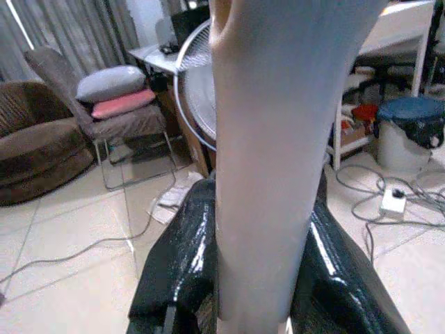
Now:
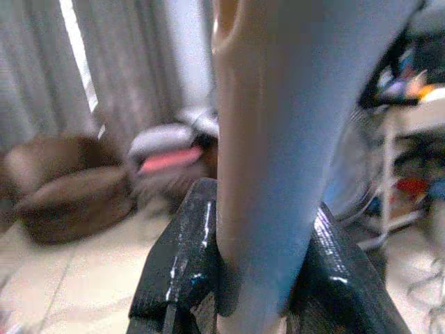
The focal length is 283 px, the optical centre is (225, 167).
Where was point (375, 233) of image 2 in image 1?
hidden
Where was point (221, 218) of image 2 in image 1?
on the gripper
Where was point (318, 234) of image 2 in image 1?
on the gripper
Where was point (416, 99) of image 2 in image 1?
hidden
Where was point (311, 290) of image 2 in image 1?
on the gripper
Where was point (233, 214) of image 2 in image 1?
on the gripper
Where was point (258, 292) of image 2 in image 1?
moved
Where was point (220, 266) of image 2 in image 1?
on the gripper
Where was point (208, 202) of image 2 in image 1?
on the gripper
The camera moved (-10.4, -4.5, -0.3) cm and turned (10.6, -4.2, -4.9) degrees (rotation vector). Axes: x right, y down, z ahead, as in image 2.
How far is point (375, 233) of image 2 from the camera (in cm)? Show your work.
Same point in image 1: hidden, so can't triangulate
Depth ≈ 92.2 cm
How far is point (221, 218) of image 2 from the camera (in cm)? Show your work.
Same point in image 1: it moves with the camera, so can't triangulate
Depth ≈ 6.0 cm
